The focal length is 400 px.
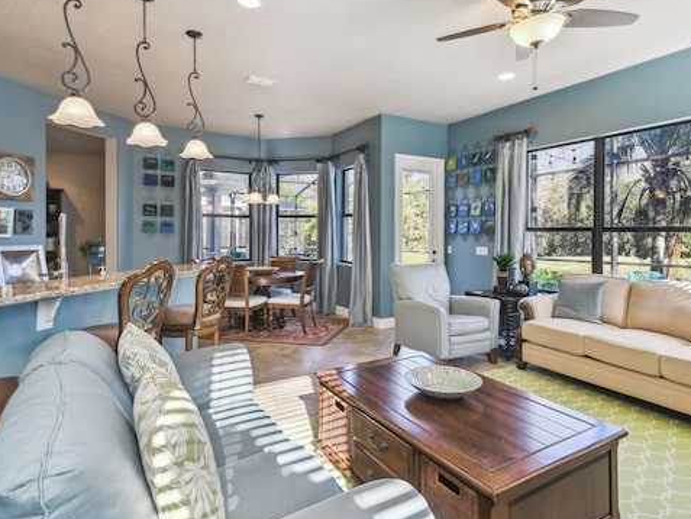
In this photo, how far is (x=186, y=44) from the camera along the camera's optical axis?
3.33 m

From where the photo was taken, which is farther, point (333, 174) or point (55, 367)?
point (333, 174)

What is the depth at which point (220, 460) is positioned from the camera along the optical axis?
1.52 meters

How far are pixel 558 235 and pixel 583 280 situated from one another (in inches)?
35.0

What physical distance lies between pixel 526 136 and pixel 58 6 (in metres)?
4.48

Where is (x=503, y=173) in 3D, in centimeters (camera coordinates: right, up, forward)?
(192, 105, 474)

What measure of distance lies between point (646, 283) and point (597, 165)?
4.53 feet

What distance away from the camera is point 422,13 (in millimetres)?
2762

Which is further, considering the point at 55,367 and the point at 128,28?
the point at 128,28

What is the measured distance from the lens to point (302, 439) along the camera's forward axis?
2531mm

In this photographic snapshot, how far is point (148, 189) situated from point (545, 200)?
552 centimetres

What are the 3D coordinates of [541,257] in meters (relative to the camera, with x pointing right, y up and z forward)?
(2.33, 0.03, 4.68)

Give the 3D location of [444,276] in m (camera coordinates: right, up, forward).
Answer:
(1.08, -0.18, 4.36)

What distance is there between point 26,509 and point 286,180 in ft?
21.4

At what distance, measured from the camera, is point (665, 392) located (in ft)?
8.81

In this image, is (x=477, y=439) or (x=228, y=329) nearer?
(x=477, y=439)

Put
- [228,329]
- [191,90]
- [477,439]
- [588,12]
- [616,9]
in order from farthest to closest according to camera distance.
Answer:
[228,329] → [191,90] → [616,9] → [588,12] → [477,439]

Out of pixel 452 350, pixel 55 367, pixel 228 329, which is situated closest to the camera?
pixel 55 367

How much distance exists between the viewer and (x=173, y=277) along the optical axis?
2.61 m

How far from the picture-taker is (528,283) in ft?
13.9

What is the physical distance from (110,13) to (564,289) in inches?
171

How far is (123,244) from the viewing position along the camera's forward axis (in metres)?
5.92

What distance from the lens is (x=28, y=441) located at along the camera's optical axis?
79cm
